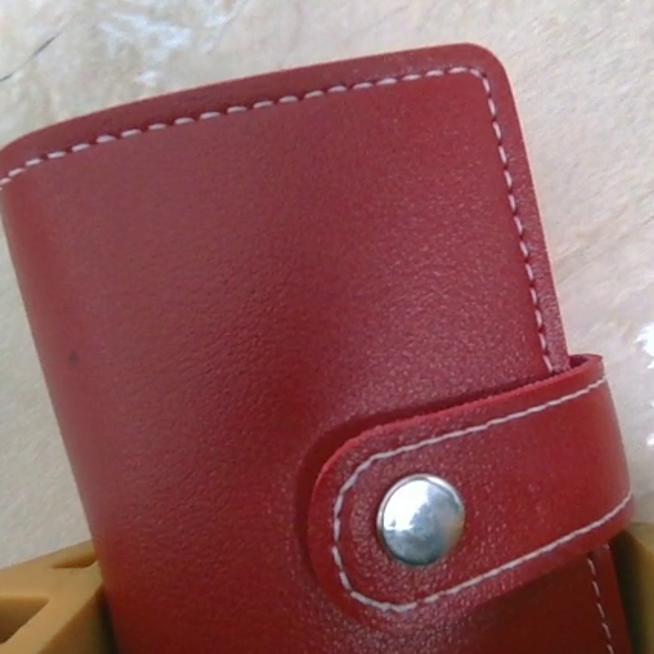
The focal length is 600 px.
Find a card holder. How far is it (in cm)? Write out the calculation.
Pixel: (309, 355)
Opposite edges: (78, 486), (570, 354)
Span in the image = √((570 − 78)² + (486 − 354)²) = 509 px
Real span ≈ 5.9 cm
Depth = focal length × real span / span in the image = 600 × 5.9 / 509 = 7.0 cm
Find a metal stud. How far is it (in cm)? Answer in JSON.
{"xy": [422, 519], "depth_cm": 6.2}
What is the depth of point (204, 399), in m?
0.064
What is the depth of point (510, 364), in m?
0.069
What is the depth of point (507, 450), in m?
0.065
